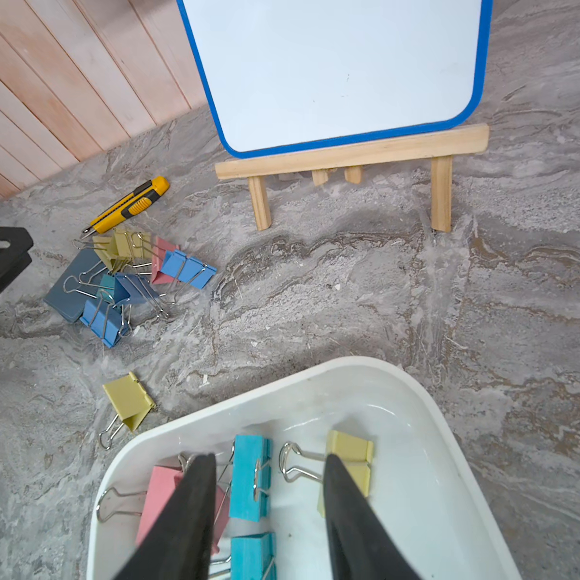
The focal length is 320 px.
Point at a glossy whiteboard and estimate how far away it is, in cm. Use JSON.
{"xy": [324, 73], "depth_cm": 24.9}
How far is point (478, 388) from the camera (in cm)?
23.4
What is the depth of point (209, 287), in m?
0.38
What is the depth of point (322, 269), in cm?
32.8
